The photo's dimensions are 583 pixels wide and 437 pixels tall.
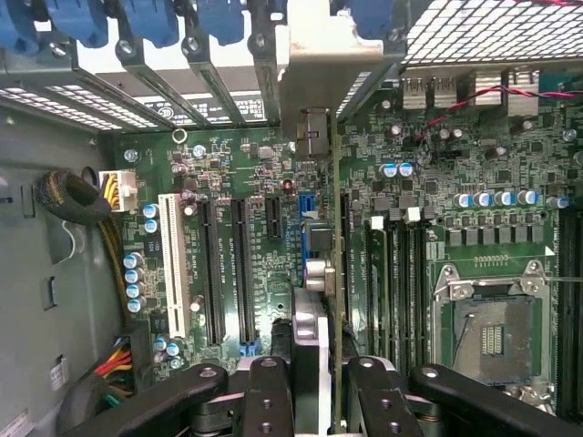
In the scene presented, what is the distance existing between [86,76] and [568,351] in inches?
11.93

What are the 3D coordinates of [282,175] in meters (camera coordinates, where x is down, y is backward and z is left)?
(-0.029, -0.220, 0.005)

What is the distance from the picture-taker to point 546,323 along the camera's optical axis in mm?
229

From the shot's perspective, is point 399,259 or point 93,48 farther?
point 399,259

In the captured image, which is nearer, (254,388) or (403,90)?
(254,388)

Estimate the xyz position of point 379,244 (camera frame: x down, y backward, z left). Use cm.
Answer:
(1.3, -22.0, -5.4)

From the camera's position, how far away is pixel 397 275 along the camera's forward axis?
22.4 cm

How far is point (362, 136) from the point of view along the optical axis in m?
0.219

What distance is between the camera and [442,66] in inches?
7.21

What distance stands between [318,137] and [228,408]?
3.41 inches

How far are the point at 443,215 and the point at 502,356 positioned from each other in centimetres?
10.1

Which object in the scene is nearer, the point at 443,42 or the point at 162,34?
the point at 162,34

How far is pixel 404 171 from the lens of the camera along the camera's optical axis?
0.211m

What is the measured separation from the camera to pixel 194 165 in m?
0.219

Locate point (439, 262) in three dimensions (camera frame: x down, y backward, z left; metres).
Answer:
(0.025, -0.226, -0.094)

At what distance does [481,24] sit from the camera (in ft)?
0.449

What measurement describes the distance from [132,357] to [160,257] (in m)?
0.059

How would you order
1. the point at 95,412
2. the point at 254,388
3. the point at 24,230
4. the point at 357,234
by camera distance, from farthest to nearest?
the point at 357,234 > the point at 95,412 > the point at 24,230 > the point at 254,388

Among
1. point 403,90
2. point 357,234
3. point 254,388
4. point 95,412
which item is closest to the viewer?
point 254,388

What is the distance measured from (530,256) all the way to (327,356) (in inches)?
7.22

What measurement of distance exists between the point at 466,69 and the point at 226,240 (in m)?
0.165

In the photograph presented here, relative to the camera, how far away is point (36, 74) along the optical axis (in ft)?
0.364

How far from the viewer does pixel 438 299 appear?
222 mm
